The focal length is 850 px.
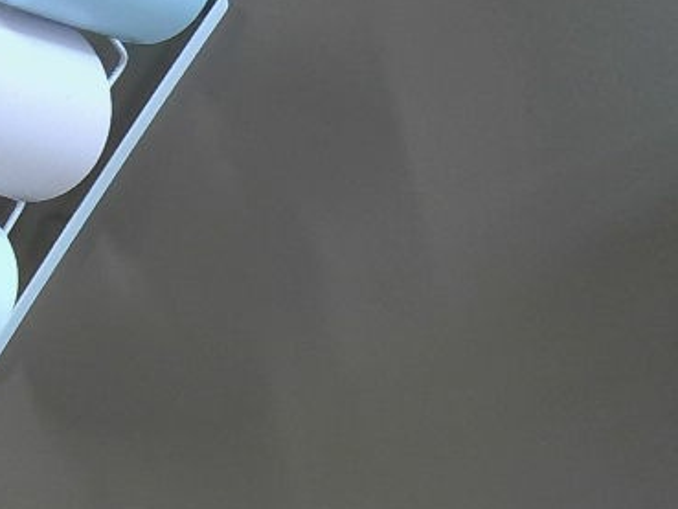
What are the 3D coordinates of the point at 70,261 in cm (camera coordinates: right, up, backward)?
(-13.2, -0.4, -41.6)

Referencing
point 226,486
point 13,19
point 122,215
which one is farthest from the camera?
point 122,215

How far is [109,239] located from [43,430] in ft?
0.321

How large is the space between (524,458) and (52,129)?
25.4cm

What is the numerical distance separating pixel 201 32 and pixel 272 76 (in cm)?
4.2

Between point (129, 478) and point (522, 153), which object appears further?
point (522, 153)

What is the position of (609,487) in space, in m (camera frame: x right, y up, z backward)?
(0.126, -0.109, -0.397)

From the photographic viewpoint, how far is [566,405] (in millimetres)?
404

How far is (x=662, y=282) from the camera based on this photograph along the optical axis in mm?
417

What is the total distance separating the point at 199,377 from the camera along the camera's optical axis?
405mm

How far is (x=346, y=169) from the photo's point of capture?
0.426 metres

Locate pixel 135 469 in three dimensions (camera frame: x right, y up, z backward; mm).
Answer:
(-97, -102, -396)

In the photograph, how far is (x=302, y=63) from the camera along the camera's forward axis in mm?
437

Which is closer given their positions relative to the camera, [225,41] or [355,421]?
[355,421]

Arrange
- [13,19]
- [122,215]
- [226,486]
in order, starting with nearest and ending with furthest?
[13,19] → [226,486] → [122,215]

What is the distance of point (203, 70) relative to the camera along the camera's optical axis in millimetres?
436

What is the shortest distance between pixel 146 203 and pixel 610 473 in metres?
0.257

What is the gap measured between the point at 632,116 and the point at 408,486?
8.32 inches

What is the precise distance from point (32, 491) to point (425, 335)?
0.661ft

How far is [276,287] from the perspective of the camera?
1.359ft

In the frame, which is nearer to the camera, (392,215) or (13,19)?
(13,19)

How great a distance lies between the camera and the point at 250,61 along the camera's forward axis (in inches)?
17.21

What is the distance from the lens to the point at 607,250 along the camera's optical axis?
41.9 cm
